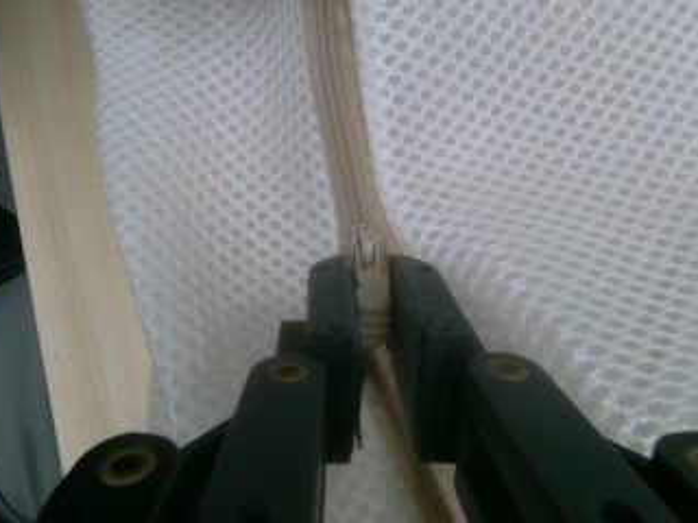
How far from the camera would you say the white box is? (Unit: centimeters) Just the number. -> white box not found
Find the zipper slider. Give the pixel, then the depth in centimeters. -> x=360, y=253, 10 cm
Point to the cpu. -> not in this picture
